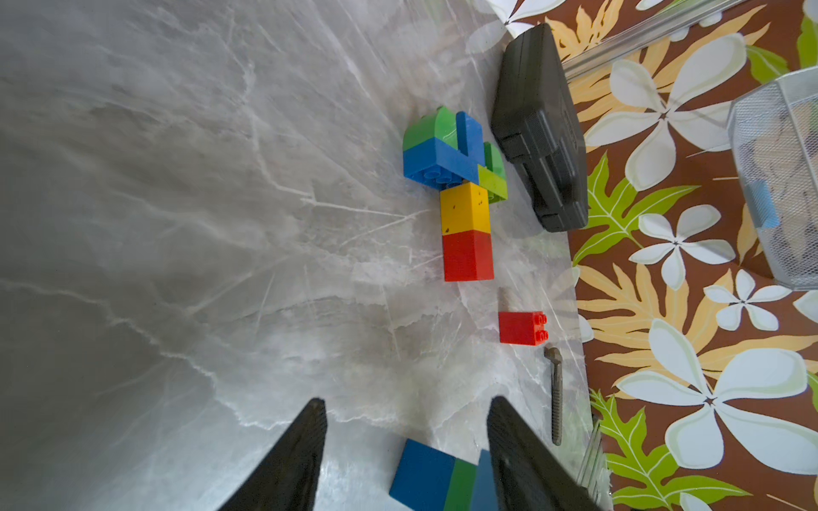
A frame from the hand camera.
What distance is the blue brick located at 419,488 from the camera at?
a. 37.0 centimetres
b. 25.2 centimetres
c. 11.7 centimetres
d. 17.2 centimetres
d.
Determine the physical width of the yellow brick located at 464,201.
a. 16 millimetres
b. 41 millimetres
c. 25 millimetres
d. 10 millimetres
b.
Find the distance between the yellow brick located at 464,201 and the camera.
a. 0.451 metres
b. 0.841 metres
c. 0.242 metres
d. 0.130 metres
c.
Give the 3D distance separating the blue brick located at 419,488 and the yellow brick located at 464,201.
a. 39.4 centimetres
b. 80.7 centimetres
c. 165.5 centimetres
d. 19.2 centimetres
d.
